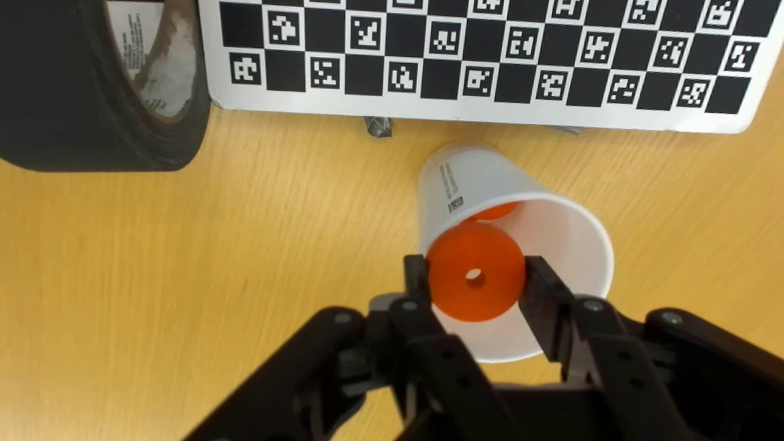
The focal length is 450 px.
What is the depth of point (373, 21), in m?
0.221
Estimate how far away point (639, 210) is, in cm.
30.5
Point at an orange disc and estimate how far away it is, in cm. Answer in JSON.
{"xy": [476, 245], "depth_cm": 16.3}
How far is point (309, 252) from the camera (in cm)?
30.4
